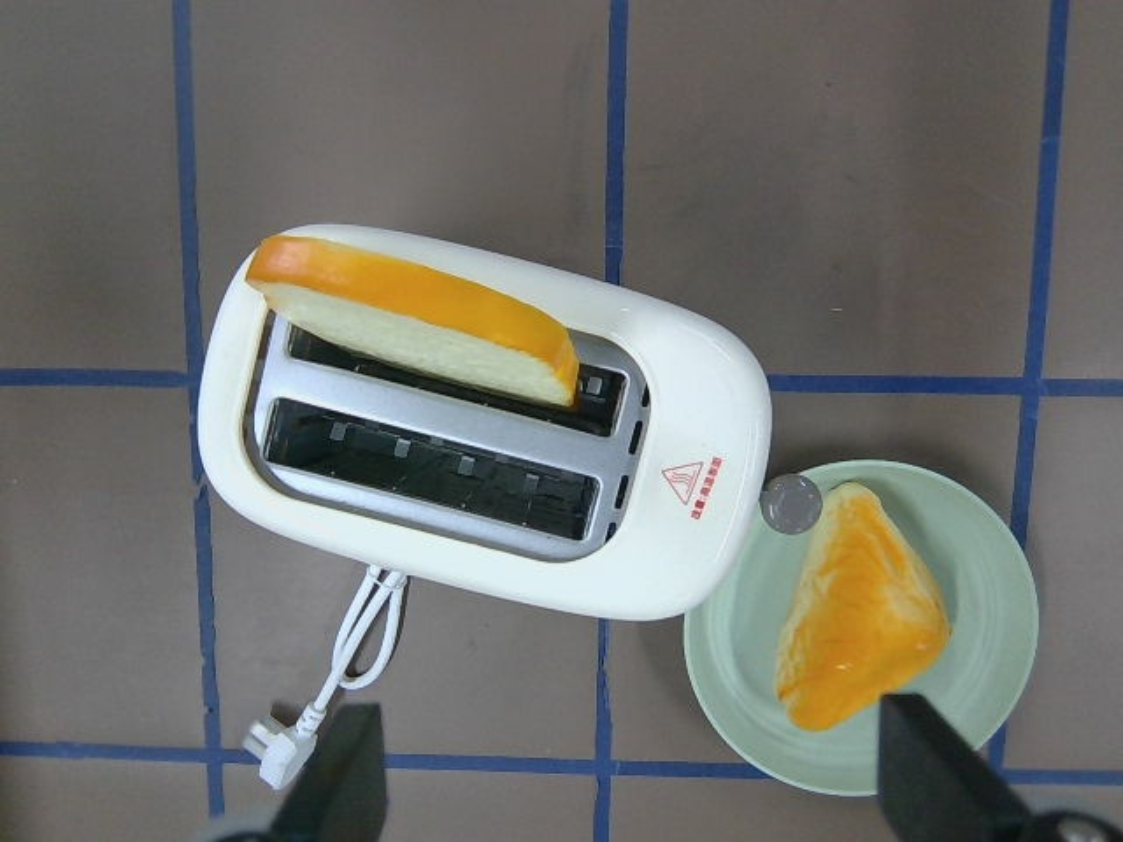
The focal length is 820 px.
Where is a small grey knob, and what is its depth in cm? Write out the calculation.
Position in the image: (790, 499)
Edges: (760, 504), (822, 504)
Size in pixels = 822 - 760 = 62 px
Actual size ≈ 2.4 cm
Depth = focal length × actual size / size in pixels = 820 × 2.4 / 62 = 31.7 cm
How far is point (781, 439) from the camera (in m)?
0.474
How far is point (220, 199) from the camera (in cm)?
46.7
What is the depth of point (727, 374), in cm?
30.9
